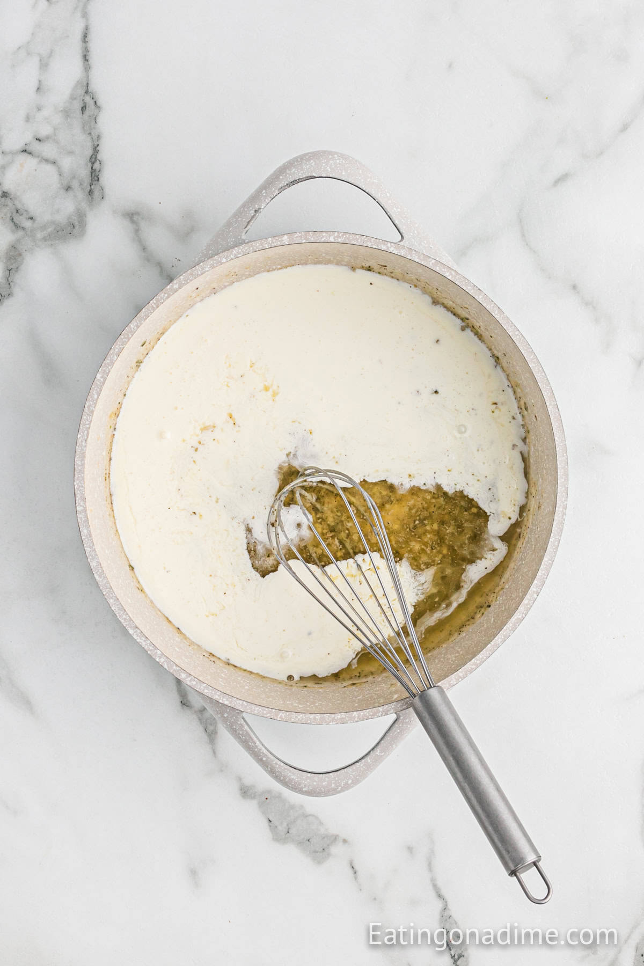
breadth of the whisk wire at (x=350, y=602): 49 millimeters
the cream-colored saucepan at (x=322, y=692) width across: 252 millimeters
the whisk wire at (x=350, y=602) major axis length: 135 millimeters
